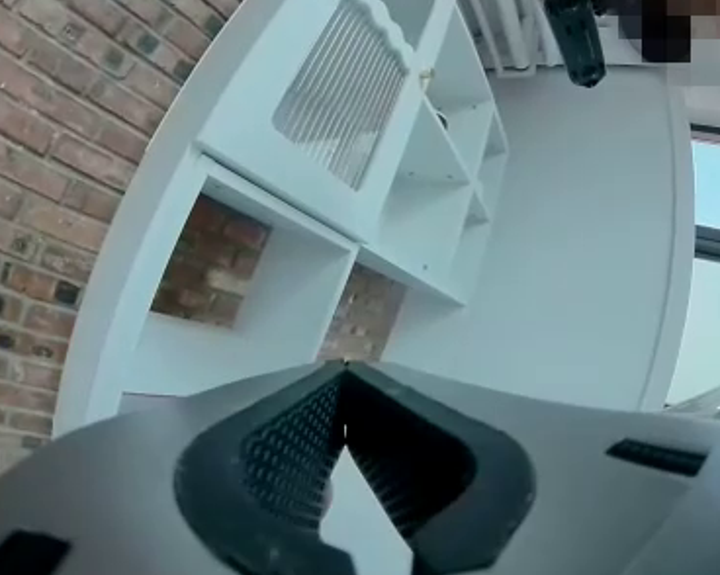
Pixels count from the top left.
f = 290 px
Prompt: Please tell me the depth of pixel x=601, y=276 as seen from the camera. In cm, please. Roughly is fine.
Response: 102 centimetres or so.

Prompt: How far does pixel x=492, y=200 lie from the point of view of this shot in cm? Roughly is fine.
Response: 103 centimetres.

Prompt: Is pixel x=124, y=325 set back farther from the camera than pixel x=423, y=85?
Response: No.

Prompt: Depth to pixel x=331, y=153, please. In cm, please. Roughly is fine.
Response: Approximately 36 centimetres.

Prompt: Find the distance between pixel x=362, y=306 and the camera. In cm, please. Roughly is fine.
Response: Depth: 113 centimetres.

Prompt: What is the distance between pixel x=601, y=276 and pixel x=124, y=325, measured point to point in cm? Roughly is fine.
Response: About 142 centimetres apart.

